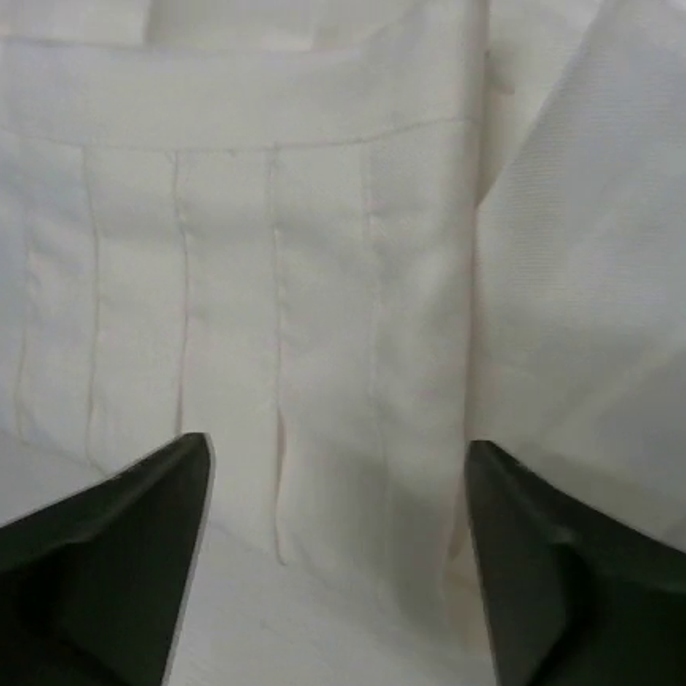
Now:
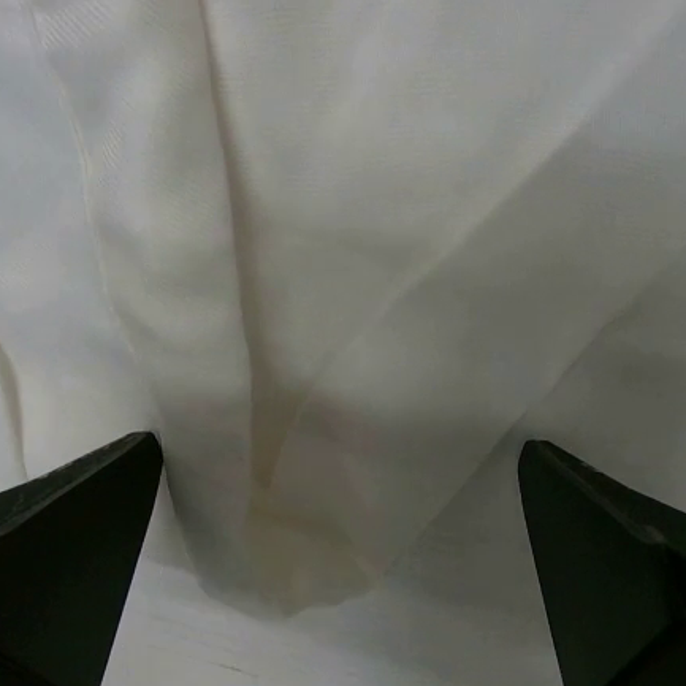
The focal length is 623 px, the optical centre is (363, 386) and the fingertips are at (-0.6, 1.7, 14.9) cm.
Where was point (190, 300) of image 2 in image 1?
[432, 401]
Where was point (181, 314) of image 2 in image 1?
[423, 410]
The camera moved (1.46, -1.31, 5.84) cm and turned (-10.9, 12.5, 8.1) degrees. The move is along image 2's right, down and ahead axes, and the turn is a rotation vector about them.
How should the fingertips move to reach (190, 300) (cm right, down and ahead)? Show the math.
Same point in image 1: (432, 401)
Lens distortion: small
Corrected for the turn = (432, 401) rotated by (10.9, -12.5, -8.1) degrees = (289, 281)
Parallax in x = 289 − 190 = 99 px
Pixels from centre = 289 − 363 = -74 px
Depth = (focal length × move right − pixels from centre × move ahead) / parallax = (623 × 1.46 − (-74) × 5.84) / 99 = (909.58 − (-432.16)) / 99 = 1341.74 / 99 = 13.6 cm
Right of the camera = (x − centre x) × depth / focal length = (190 − 363) × 13.6 / 623 = -3.8 cm
Down from the camera = (y − centre y) × depth / focal length = (300 − 386) × 13.6 / 623 = -1.9 cm
Offset = (right, down, depth) − fingertips = (-3.8, -1.9, 13.6) − (-0.6, 1.7, 14.9) = (-3.2, -3.6, -1.3) cm
Is that point where the fingertips would close? no
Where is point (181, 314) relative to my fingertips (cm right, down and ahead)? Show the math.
Same point in image 1: (423, 410)
Lens distortion: small
Corrected for the turn = (423, 410) rotated by (10.9, -12.5, -8.1) degrees = (281, 291)
Parallax in x = 281 − 181 = 100 px
Pixels from centre = 281 − 363 = -82 px
Depth = (focal length × move right − pixels from centre × move ahead) / parallax = (623 × 1.46 − (-82) × 5.84) / 100 = (909.58 − (-478.88)) / 100 = 1388.46 / 100 = 13.9 cm
Right of the camera = (x − centre x) × depth / focal length = (181 − 363) × 13.9 / 623 = -4.1 cm
Down from the camera = (y − centre y) × depth / focal length = (314 − 386) × 13.9 / 623 = -1.6 cm
Offset = (right, down, depth) − fingertips = (-4.1, -1.6, 13.9) − (-0.6, 1.7, 14.9) = (-3.5, -3.3, -1.0) cm
Is that point where the fingertips would close? no
